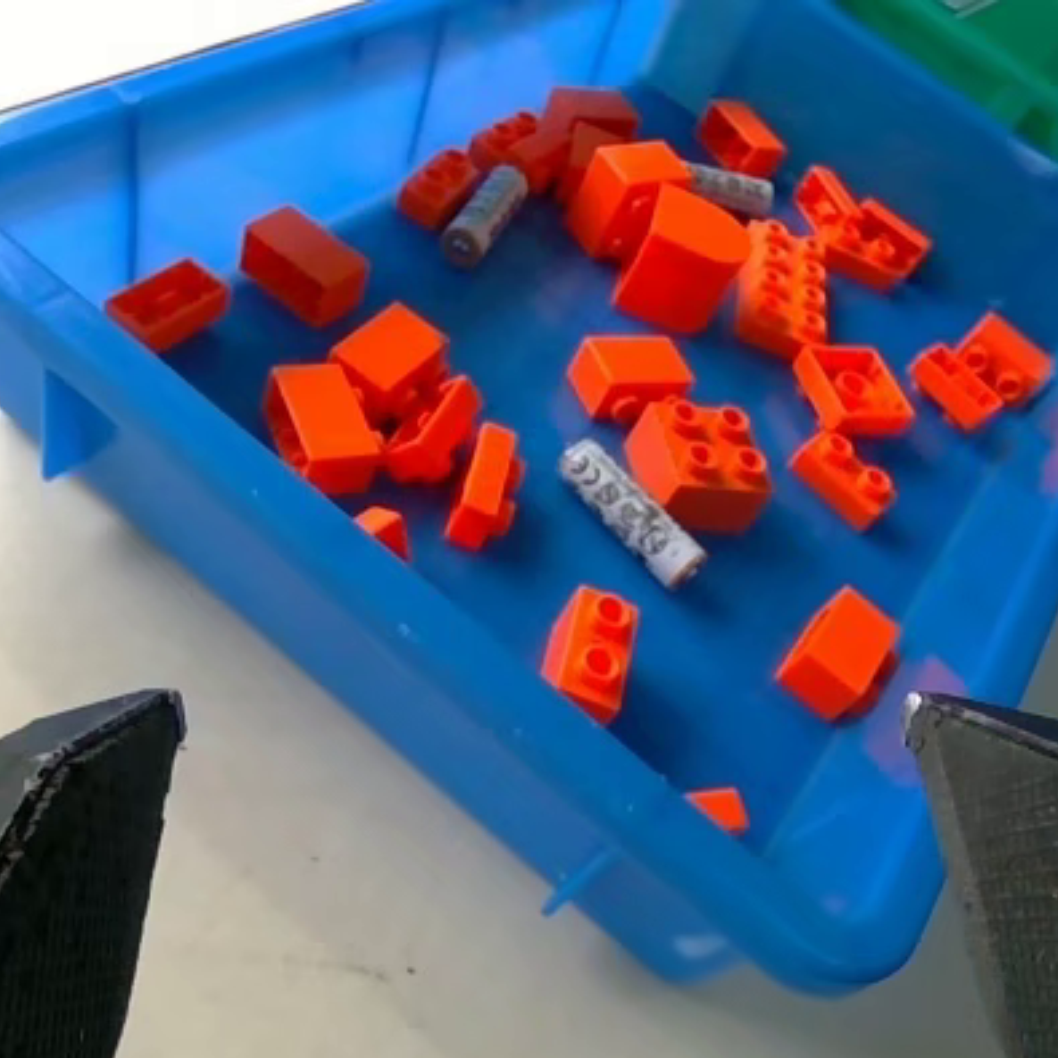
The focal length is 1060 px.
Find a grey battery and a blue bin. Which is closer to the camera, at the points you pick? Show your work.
Grey battery: at (638, 520), depth ≈ 25.8 cm
Blue bin: at (41, 207), depth ≈ 20.6 cm
Depths: 20.6 < 25.8
Answer: blue bin
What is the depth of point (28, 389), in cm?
21.7
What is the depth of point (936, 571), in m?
0.300
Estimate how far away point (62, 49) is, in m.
0.314
